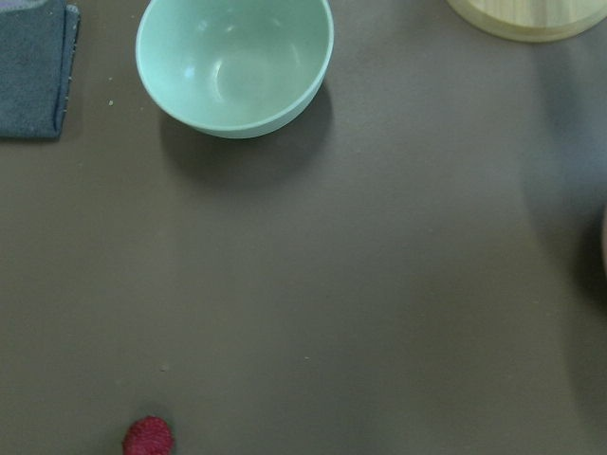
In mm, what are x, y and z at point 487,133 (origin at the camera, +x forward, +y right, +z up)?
(316, 132, 67)

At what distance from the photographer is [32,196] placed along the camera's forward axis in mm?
337

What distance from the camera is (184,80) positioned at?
0.318 meters

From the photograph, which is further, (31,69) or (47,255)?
(31,69)

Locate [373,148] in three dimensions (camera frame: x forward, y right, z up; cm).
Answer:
(32.2, 5.0, 5.7)

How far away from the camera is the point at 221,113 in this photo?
1.069 feet

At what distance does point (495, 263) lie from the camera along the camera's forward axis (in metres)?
0.298

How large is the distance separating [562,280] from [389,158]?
14.2 centimetres

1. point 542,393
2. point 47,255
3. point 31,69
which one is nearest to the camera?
point 542,393

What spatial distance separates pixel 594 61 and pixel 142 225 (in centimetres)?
35.4

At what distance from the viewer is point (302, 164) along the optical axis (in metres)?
0.324

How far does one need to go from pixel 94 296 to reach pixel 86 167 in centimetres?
10.0

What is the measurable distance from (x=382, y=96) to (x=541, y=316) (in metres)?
0.189

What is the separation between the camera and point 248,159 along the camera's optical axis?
0.328 meters

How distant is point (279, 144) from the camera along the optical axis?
0.328 metres

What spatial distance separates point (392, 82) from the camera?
0.331 m

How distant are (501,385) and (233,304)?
0.605 feet

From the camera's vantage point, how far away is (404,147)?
1.049 feet

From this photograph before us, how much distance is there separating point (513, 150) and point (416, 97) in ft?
0.259

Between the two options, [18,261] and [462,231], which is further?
[18,261]

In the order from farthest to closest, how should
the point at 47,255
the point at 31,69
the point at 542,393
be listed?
the point at 31,69 → the point at 47,255 → the point at 542,393

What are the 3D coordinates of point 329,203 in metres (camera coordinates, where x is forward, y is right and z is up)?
(0.316, 0.018, 0.016)
